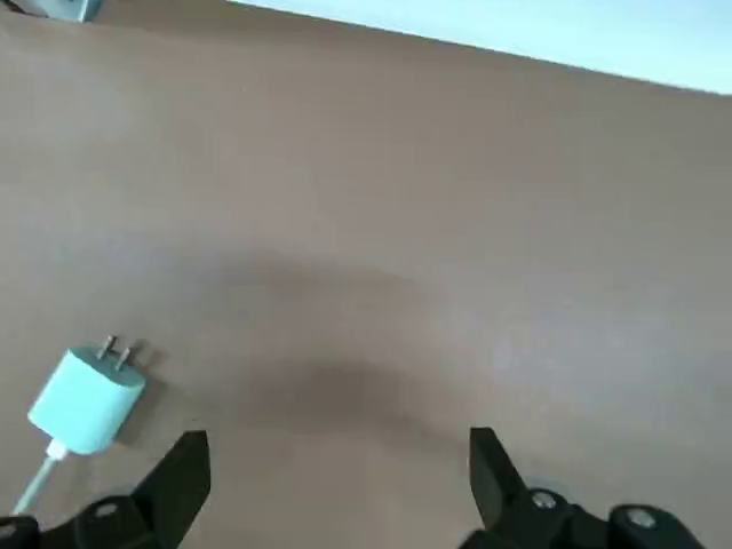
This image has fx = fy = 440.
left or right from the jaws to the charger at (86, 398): left
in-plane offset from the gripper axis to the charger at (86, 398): left 0.144 m / down 0.021 m
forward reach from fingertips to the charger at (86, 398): 0.080 m
